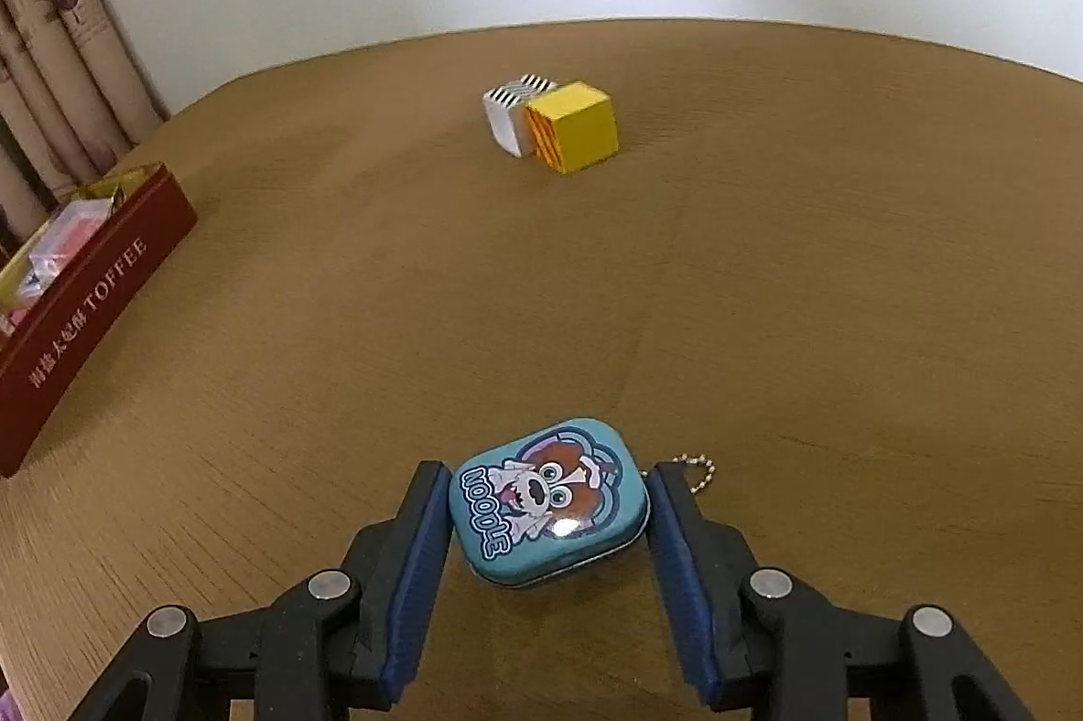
With an aperture of 2 cm, is the gripper too narrow for the blue cartoon-dog tin at <547, 504>? Reply YES or NO.
YES
With respect to the blue cartoon-dog tin at <547, 504>, where is the yellow cube at <575, 129> in depth from the camera: farther or closer?
farther
What should the robot do to move the striped white cube at <511, 115> to where the blue cartoon-dog tin at <547, 504> is? Give the distances along the camera's left/right, up/down and forward/back. Report lengths in centimeters. No need to be exact. Count right and up and forward as positive.
[+2, -14, -16]
